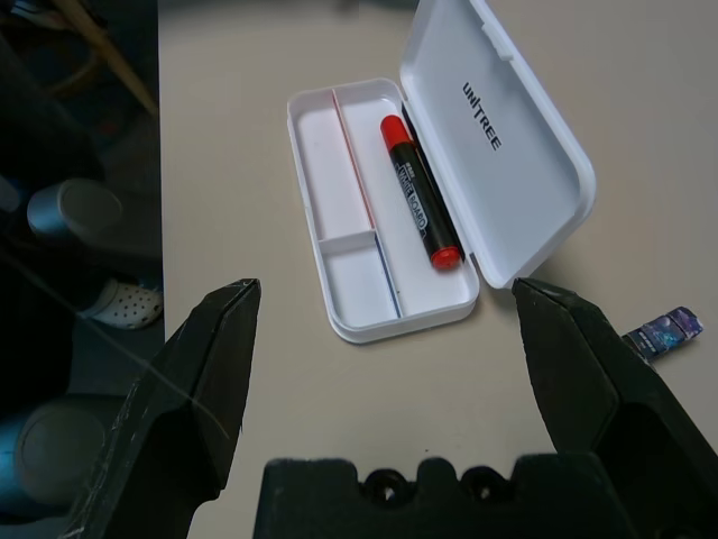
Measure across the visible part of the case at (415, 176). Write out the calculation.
Real size ≈ 14.4 cm
Edge pixels: (311, 246), (545, 91)
Apparent size = sqrt((545 - 311)^2 + (246 - 91)^2) = 281 px
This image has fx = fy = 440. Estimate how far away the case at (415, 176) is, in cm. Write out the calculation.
Distance from the camera = focal length * real size / apparent size = 440 * 14.4 / 281 = 22.5 cm
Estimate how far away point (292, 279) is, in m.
0.265
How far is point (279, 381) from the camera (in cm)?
23.4
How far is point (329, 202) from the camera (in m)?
0.289
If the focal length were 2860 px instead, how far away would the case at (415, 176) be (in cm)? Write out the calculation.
Distance from the camera = focal length * real size / apparent size = 2860 * 14.4 / 281 = 146.6 cm
